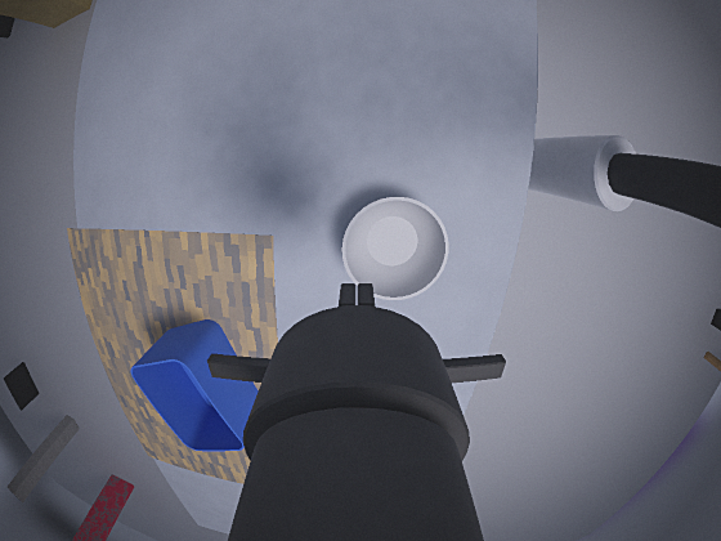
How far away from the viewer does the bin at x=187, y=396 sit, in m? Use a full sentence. From where the picture was taken, the bin at x=187, y=396 is about 0.338m away.
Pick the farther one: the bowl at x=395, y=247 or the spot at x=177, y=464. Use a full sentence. Of the bowl at x=395, y=247 and the spot at x=177, y=464, the one with the larger depth is the spot at x=177, y=464.
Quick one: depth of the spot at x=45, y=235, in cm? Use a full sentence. Seen from the camera, the spot at x=45, y=235 lies at a depth of 91.7cm.
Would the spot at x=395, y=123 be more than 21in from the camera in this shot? nope
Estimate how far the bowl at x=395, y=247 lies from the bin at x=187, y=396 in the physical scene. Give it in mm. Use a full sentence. Between the bin at x=187, y=396 and the bowl at x=395, y=247, the distance is 330mm.
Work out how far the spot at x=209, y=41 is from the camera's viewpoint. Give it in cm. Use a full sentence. From the viewpoint of this photo, the spot at x=209, y=41 is 22.0cm away.
